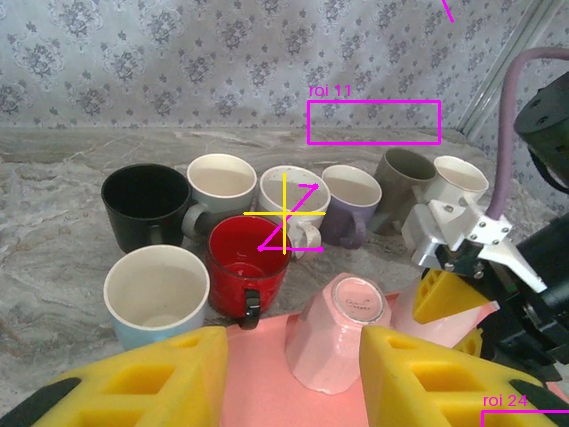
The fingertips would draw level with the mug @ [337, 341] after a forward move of 5.7 in.
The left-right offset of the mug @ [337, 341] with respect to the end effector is 1.5 in to the right.
